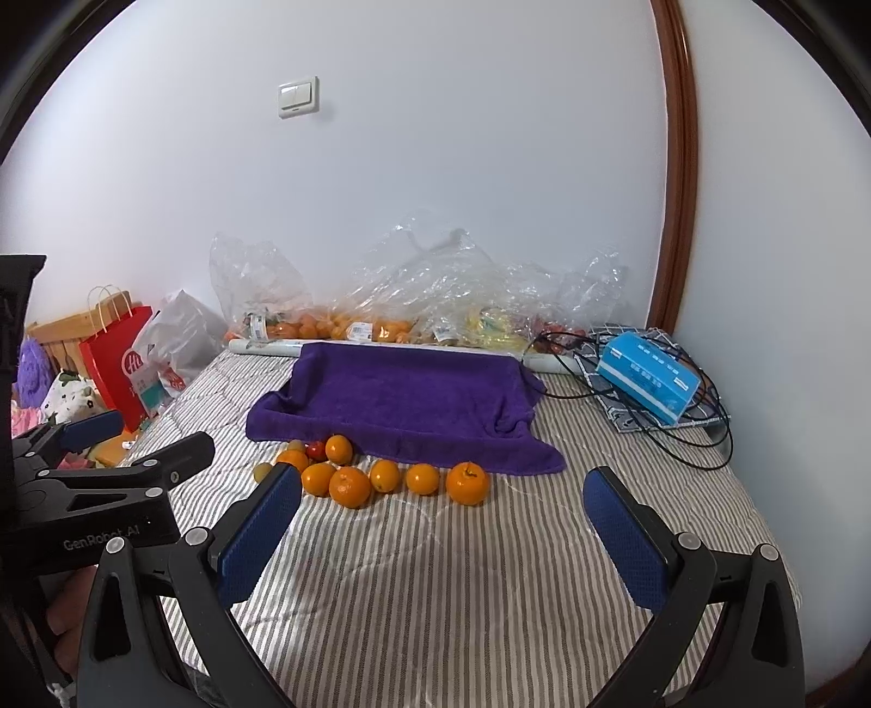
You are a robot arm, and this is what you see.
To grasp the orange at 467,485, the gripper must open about 4.3 centimeters.
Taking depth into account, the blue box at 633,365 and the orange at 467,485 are 30.7 centimeters apart.
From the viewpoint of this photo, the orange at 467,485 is 31.2 centimeters away.
